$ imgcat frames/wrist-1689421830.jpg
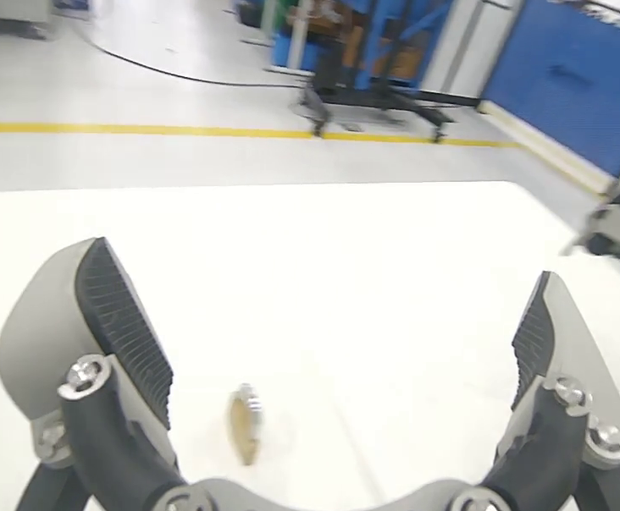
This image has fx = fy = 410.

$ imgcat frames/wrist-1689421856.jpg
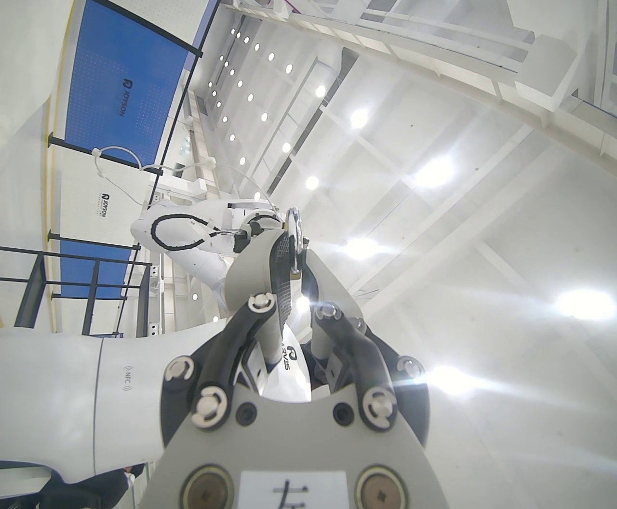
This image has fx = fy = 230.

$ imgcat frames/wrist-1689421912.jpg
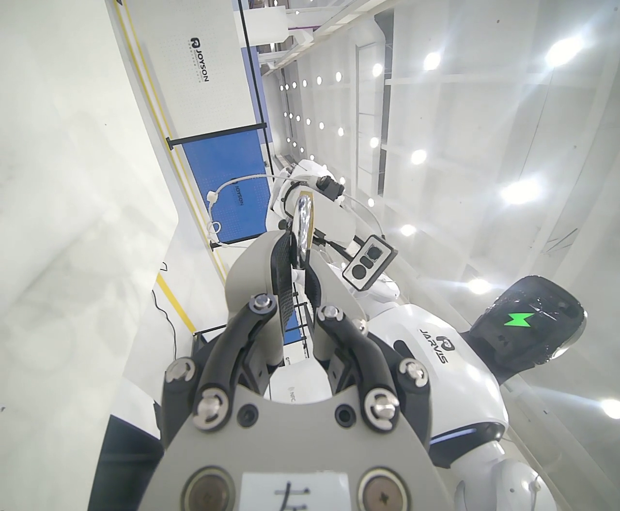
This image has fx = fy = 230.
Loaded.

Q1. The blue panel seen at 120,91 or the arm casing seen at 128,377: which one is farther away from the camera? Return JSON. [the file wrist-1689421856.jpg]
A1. {"result": "blue panel"}

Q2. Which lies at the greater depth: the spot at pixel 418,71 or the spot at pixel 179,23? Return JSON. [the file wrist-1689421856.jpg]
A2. {"result": "spot at pixel 418,71"}

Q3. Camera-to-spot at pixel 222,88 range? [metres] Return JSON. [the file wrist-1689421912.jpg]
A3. {"result_m": 2.53}

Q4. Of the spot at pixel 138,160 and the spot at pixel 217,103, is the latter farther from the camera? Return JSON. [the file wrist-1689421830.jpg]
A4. {"result": true}

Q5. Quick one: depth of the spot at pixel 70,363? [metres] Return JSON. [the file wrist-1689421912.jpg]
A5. {"result_m": 0.21}

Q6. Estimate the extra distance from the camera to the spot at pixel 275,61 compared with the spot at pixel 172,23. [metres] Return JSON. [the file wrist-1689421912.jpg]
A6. {"result_m": 9.06}

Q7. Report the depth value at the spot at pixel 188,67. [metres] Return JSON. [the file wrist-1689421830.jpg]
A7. {"result_m": 2.46}

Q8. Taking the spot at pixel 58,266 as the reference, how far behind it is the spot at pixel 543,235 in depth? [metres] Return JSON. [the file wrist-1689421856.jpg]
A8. {"result_m": 0.88}

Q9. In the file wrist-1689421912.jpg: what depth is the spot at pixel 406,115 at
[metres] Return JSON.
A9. {"result_m": 8.42}

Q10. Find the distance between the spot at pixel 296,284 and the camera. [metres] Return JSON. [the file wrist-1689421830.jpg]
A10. {"result_m": 0.45}

